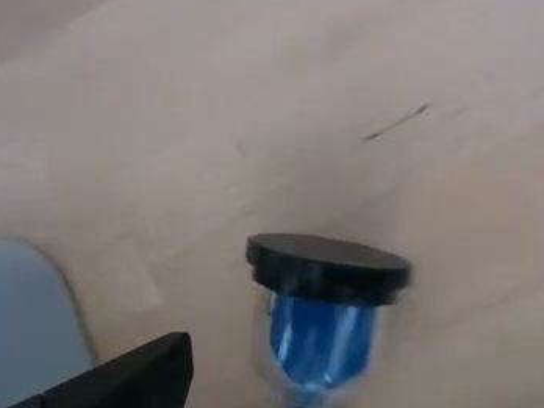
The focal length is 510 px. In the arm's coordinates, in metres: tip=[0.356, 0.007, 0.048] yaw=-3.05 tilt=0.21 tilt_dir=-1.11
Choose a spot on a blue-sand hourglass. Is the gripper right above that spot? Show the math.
Blue-sand hourglass: pixel (332, 280)
Spot straight below the gripper: (370, 325)
Error right in the image ≈ -0.010 m
Error up in the image ≈ 0.014 m
Image right, in the arm's axes = (cos(yaw), sin(yaw)) = (cos(-3.05), sin(-3.05)) = (-0.996, -0.091)
Image up, in the arm's axes = (-sin(yaw), cos(yaw)) = (0.091, -0.996)
Move = error right × image right + error up × image up = -0.010 × (-0.996, -0.091) + 0.014 × (0.091, -0.996) = (0.011, -0.013) m
Goal = tip + move = (0.356, 0.007) + (0.011, -0.013) = (0.367, -0.006) m
Length of the move = √(0.011² + (-0.013)²) = 0.017 m
Lined up (within 0.02 m)? 0.017 < 0.02, so yes
